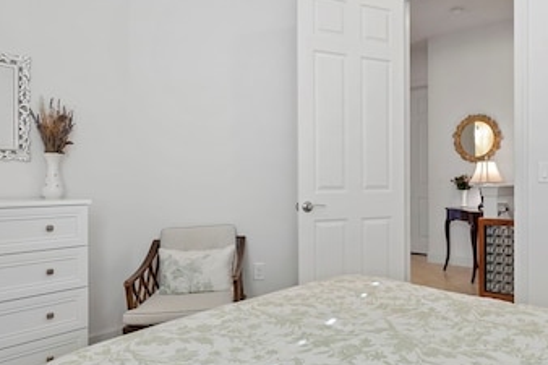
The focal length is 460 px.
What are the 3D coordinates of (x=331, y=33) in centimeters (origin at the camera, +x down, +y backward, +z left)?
(-96, -293, -38)

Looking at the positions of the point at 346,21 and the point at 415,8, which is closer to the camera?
the point at 346,21

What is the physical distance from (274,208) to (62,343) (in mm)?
1494

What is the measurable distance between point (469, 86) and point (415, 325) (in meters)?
4.61

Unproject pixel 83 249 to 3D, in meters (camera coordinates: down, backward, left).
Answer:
(0.36, -2.69, 0.99)

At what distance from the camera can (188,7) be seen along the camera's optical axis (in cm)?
338

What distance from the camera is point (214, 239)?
320 cm

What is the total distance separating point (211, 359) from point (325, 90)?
2.10 m

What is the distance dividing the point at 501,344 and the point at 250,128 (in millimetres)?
2538

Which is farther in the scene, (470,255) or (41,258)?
(470,255)

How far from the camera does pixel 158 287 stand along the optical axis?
3.14m

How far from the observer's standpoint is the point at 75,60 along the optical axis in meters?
3.13

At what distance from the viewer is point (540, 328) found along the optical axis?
1.23 meters

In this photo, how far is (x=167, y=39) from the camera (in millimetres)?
3369

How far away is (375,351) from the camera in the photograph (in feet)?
3.67

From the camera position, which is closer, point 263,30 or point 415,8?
point 263,30

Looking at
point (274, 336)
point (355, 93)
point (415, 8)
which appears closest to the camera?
point (274, 336)

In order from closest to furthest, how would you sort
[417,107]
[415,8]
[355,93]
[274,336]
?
[274,336] → [355,93] → [415,8] → [417,107]

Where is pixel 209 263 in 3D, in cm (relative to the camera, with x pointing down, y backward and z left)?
(50, -296, 37)

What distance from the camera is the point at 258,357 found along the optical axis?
114cm

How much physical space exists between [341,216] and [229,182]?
35.4 inches

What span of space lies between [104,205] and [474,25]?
168 inches

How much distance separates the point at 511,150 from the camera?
15.7ft
